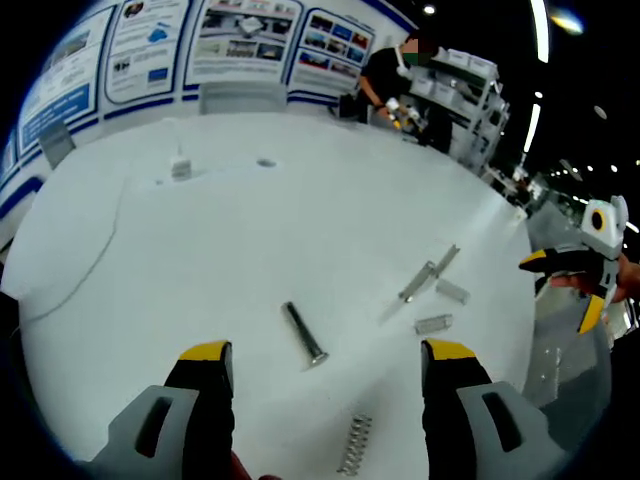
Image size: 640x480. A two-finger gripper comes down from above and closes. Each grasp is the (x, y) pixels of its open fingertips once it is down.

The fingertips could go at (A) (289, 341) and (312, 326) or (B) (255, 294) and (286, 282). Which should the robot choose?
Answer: A

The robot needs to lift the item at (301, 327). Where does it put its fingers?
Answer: [[284, 342], [316, 324]]

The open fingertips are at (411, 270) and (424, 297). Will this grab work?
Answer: Yes

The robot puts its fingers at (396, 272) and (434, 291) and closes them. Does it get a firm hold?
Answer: Yes

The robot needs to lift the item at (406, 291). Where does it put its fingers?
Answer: [[401, 267], [430, 301]]

